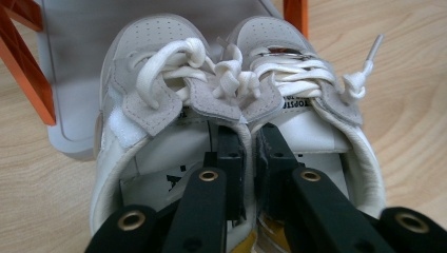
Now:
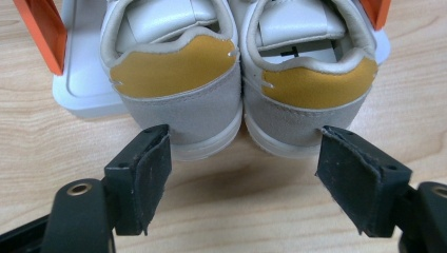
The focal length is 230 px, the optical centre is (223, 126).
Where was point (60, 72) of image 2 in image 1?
[53, 122]
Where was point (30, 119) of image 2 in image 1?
[29, 170]
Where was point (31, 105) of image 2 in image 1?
[26, 157]
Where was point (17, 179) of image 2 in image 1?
[29, 226]
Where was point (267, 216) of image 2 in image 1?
hidden
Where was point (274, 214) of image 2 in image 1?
hidden
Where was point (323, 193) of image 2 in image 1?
hidden
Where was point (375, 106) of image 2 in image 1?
hidden
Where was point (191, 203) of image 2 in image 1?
hidden
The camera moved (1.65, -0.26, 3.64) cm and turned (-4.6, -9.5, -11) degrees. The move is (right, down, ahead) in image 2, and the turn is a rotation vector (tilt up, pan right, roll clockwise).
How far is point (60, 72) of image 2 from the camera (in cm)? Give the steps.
In image 1: (53, 122)
Lens distortion: small
Without the rotation = (53, 122) rotated by (4.6, 9.5, 11) degrees = (110, 79)
Shift in x = 110 - 60 = 50 px
Pixels from centre = 110 - 223 = -113 px
Depth = (focal length · move right - pixels from centre · move ahead) / shift = (230 · 1.65 - (-113) · 3.64) / 50 = (379.5 - (-411.32)) / 50 = 790.82 / 50 = 15.8 cm
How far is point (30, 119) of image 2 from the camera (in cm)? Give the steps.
In image 1: (29, 170)
Lens distortion: small
Without the rotation = (29, 170) rotated by (4.6, 9.5, 11) degrees = (85, 117)
Shift in x = 85 - 30 = 55 px
Pixels from centre = 85 - 223 = -138 px
Depth = (focal length · move right - pixels from centre · move ahead) / shift = (230 · 1.65 - (-138) · 3.64) / 55 = (379.5 - (-502.32)) / 55 = 881.82 / 55 = 16.0 cm
